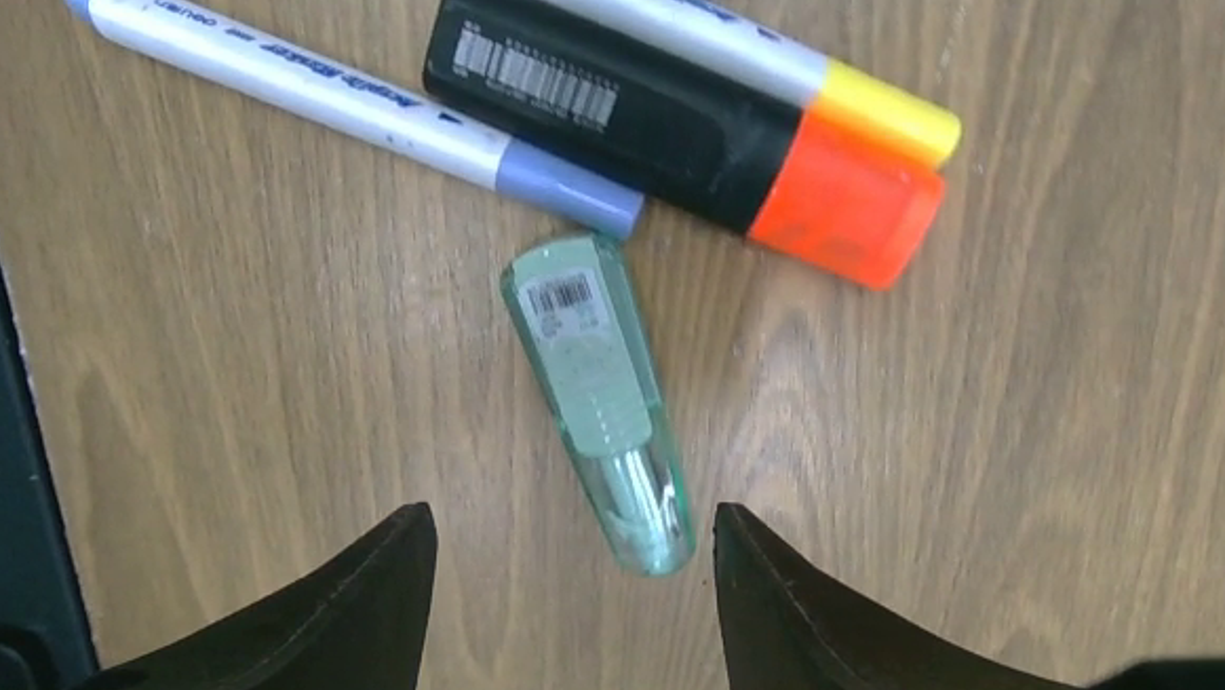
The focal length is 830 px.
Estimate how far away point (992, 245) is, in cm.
18.2
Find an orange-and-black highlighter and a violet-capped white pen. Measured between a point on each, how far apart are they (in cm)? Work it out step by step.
Orange-and-black highlighter: pixel (684, 138), depth ~ 16.2 cm
Violet-capped white pen: pixel (348, 81), depth ~ 16.8 cm
Offset across the image ~ 6.9 cm
Depth offset = 16.8 - 16.2 = 0.6 cm
Straight-line distance = sqrt(offset across the image**2 + depth offset**2) = sqrt(6.9**2 + 0.6**2) = 6.9 cm
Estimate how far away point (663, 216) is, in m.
0.183
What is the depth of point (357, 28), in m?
0.172
